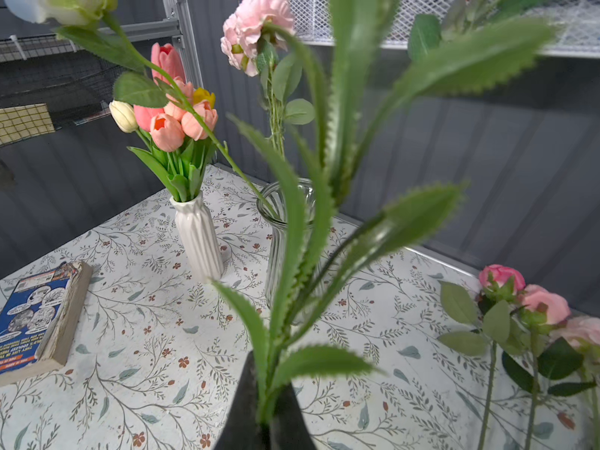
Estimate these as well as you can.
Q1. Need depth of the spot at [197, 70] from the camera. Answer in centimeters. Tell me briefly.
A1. Depth: 68.8 centimeters.

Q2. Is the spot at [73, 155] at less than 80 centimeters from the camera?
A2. Yes.

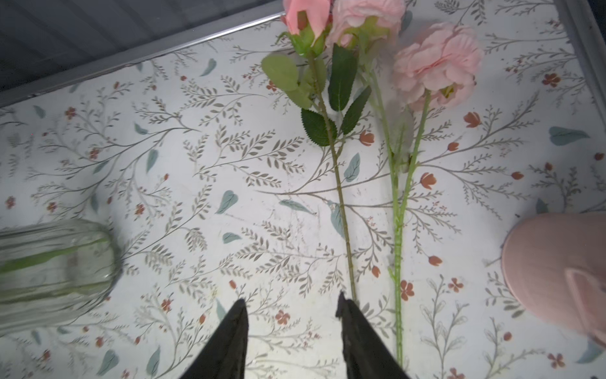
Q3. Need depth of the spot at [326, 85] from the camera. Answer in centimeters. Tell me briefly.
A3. Depth: 25.5 centimeters.

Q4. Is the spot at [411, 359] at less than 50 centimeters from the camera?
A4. Yes.

